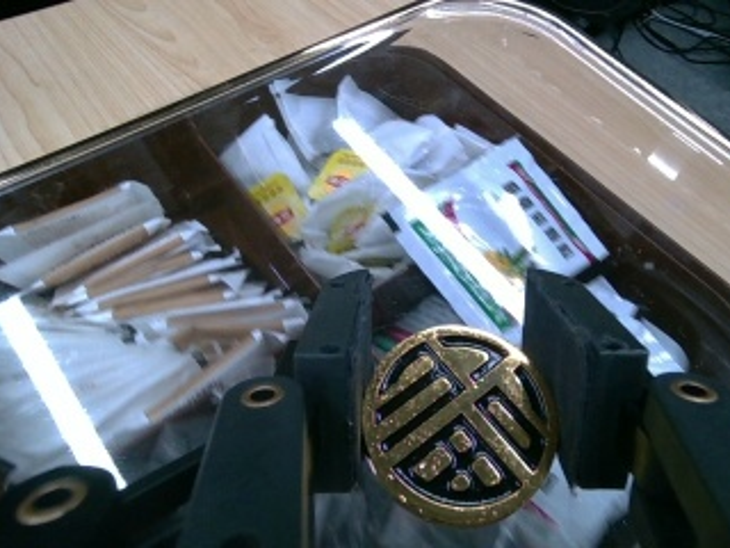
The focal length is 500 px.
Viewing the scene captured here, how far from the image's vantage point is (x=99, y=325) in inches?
7.68

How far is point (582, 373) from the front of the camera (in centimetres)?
7.2

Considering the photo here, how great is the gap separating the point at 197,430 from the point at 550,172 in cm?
18.5

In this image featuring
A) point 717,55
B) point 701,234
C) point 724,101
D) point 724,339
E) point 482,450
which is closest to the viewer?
point 482,450

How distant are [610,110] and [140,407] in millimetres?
340

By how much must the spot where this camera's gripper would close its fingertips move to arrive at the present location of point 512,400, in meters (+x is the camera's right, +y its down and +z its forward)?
(0.006, 0.015, -0.029)

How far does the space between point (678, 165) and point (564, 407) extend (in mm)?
303

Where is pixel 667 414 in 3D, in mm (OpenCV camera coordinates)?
(39, 18, 60)

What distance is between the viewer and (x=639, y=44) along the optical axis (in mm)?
1473

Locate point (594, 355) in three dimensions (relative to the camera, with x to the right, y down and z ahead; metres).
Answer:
(0.034, 0.012, 0.071)

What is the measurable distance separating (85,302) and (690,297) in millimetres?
252

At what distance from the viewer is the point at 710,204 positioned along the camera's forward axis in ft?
0.952

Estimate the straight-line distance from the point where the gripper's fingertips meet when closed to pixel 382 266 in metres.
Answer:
0.106

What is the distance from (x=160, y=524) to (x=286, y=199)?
192 millimetres

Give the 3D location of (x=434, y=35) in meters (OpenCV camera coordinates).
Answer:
(0.055, -0.188, 0.385)

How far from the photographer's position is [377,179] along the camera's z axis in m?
0.225

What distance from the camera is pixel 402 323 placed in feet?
0.708

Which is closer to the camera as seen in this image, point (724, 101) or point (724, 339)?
point (724, 339)

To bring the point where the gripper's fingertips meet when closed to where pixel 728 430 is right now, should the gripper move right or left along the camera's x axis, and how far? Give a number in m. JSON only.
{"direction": "right", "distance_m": 0.026}

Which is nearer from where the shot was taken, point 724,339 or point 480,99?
point 724,339

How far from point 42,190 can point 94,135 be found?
113mm

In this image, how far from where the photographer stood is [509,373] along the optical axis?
0.278 ft

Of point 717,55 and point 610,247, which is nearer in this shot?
point 610,247

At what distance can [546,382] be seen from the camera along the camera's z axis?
0.085 meters

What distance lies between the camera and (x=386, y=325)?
214 mm

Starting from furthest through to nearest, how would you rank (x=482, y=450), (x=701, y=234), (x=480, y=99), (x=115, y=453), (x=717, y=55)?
(x=717, y=55), (x=701, y=234), (x=480, y=99), (x=115, y=453), (x=482, y=450)

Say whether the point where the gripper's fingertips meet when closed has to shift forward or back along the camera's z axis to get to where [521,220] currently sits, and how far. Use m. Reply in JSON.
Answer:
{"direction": "forward", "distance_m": 0.099}
